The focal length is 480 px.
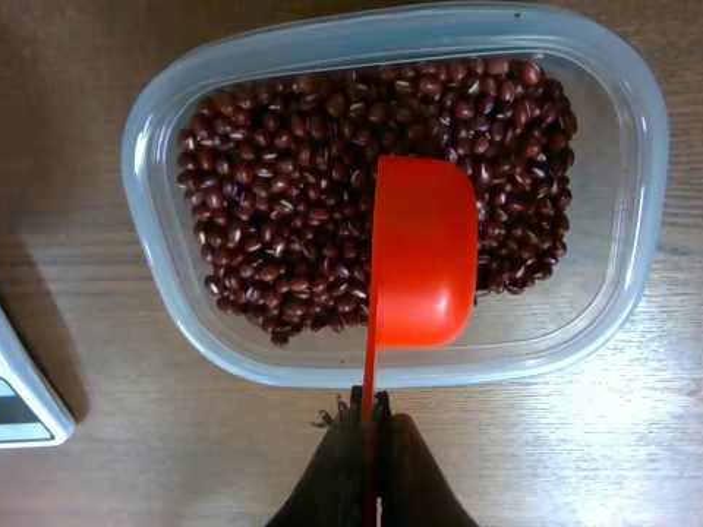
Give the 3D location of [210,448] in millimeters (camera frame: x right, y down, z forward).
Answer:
(-90, 118, 309)

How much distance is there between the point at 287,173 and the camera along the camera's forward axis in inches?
6.46

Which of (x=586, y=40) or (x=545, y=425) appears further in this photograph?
(x=545, y=425)

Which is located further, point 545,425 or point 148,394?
point 148,394

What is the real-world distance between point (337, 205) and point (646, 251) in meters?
0.100

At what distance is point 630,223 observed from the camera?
0.441 ft

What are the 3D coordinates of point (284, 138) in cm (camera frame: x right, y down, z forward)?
(-2.2, -4.1, 15.8)

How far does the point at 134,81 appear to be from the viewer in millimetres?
212

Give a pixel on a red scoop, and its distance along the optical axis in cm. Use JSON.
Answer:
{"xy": [423, 251], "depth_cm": 12.0}

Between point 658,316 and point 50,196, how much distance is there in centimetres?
30.7

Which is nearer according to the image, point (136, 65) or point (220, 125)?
point (220, 125)

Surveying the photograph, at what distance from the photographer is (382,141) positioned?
0.160 m

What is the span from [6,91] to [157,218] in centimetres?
13.0

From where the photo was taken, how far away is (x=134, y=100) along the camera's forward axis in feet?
0.707

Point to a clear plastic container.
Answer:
[157, 113]

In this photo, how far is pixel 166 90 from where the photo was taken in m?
0.136

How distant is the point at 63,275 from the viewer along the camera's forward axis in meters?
0.262

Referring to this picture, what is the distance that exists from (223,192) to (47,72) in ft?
0.392

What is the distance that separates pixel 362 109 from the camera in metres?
0.154
